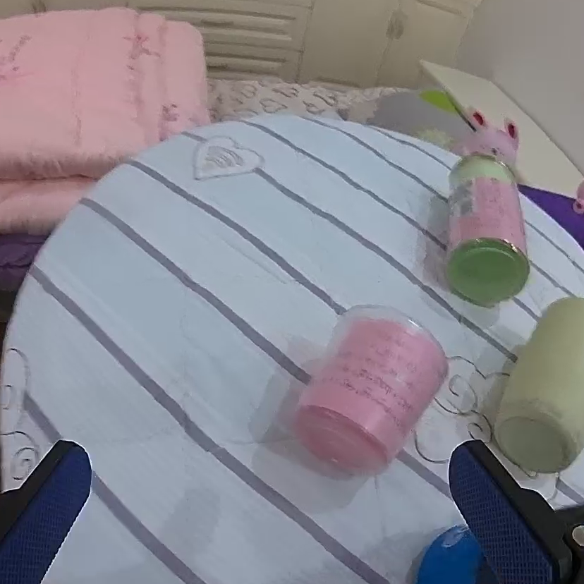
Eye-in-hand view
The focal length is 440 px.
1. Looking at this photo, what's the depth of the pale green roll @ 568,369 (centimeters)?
20.8 centimeters.
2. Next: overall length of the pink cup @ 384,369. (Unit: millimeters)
I'd guess 83 millimeters.
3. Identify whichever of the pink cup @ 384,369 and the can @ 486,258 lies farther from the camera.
Farther: the can
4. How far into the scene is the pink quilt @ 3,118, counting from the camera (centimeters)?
The pink quilt @ 3,118 sits about 62.5 centimeters away.
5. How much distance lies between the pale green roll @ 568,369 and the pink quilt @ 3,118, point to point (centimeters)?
It's about 87.0 centimeters.
